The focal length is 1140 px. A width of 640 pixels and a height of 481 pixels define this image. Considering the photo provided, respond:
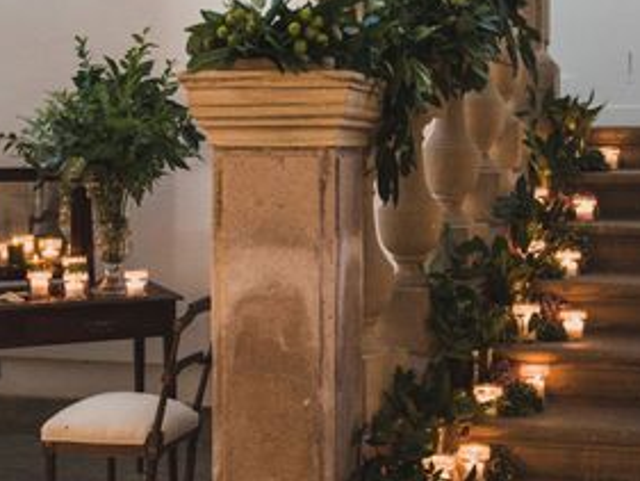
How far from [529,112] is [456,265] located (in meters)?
1.13

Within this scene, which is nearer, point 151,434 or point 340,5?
point 340,5

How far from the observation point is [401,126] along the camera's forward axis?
2.90m

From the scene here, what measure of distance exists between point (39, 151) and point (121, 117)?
0.34 metres

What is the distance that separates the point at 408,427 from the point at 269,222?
0.72 meters

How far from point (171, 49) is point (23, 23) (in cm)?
68

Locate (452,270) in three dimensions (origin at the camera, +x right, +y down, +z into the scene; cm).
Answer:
(42, 9, 358)

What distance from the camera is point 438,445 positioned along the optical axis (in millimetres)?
3131

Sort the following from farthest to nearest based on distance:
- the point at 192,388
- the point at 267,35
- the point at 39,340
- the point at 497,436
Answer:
the point at 192,388, the point at 39,340, the point at 497,436, the point at 267,35

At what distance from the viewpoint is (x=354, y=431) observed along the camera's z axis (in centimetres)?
290

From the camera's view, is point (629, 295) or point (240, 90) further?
point (629, 295)

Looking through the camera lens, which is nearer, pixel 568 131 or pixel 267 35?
pixel 267 35

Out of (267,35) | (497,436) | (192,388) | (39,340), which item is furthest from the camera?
(192,388)

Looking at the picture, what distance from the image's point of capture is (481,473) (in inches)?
126

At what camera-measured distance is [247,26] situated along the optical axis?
265cm

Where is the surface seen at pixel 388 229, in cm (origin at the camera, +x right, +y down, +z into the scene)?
(20, -3, 332)

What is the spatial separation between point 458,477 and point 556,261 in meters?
1.12

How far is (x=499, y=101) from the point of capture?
3918mm

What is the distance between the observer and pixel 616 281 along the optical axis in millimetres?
3906

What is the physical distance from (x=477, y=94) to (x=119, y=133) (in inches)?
50.6

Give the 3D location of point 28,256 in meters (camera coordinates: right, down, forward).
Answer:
(-1.10, 0.06, 4.38)

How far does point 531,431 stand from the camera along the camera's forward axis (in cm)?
328

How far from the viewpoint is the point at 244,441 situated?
2809 mm
